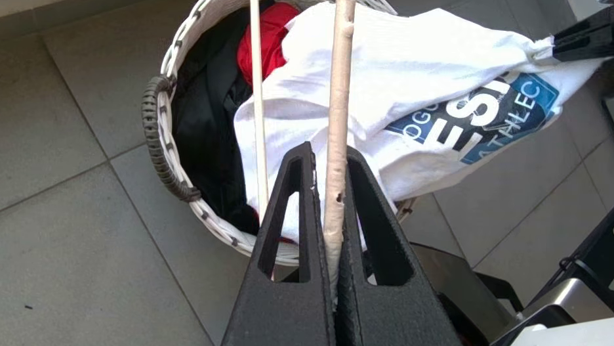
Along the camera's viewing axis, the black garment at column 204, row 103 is 48 centimeters out.
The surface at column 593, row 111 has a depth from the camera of 141 centimeters.
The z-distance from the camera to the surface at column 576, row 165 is 133 centimeters.
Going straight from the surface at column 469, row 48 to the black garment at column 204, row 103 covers 28 centimeters.
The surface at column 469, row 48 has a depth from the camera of 42 centimeters.
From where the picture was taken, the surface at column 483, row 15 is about 125 centimeters away.
